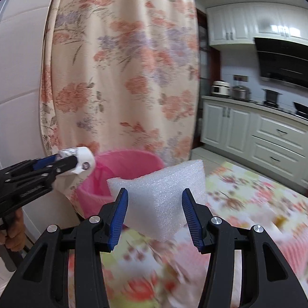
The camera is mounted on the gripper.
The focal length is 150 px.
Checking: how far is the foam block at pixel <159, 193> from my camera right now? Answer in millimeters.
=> 112 millimeters
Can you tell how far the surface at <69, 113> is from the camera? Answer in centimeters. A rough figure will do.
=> 38 centimeters
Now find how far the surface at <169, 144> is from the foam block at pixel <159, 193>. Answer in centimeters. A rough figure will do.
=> 56 centimeters
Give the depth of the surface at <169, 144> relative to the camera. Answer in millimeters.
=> 662 millimeters
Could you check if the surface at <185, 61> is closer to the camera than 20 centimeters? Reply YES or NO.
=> NO
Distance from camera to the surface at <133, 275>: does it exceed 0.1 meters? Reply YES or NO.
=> YES
